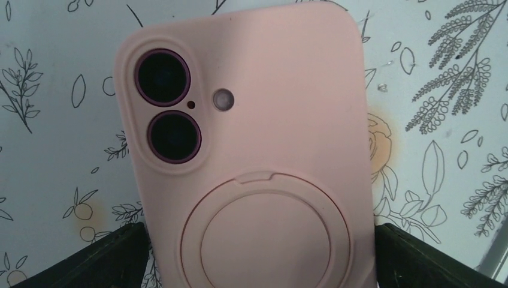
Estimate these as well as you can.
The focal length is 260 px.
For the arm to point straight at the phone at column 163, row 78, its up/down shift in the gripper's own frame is fifty-seven millimetres up.
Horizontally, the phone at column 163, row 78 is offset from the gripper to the left.
